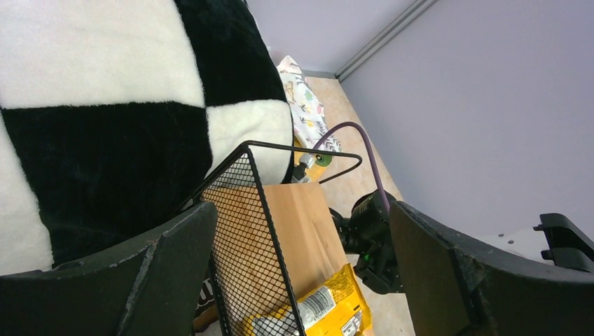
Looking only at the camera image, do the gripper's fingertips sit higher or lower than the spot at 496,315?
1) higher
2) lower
1)
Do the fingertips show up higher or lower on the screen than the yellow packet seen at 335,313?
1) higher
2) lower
1)
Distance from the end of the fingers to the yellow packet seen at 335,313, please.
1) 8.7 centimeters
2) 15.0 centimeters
2)
